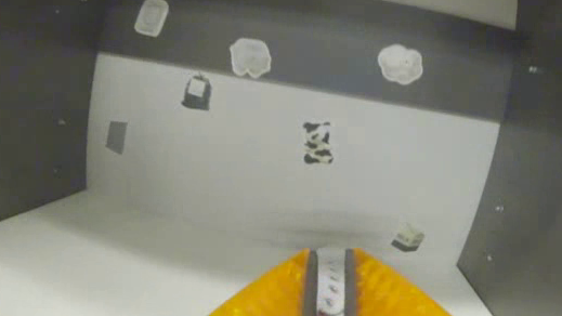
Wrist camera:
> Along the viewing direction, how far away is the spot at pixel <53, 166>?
about 361 millimeters
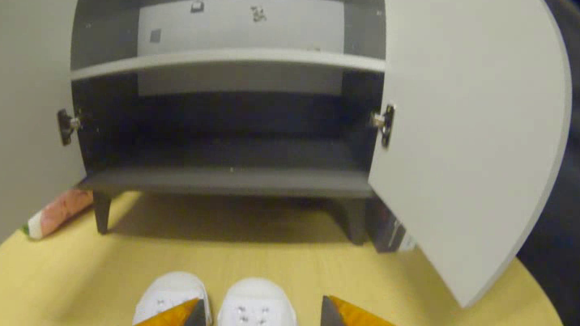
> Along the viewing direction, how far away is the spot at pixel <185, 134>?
about 593 millimeters
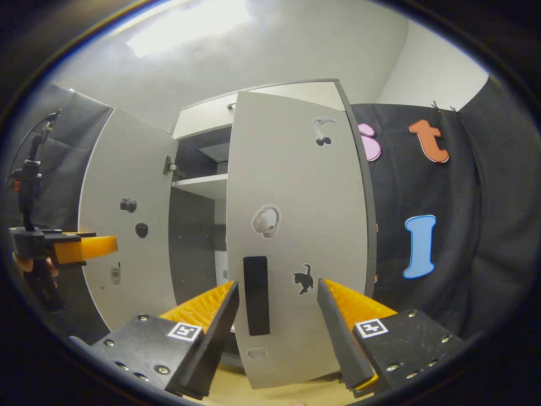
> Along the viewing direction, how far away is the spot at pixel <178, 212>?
about 517 millimeters
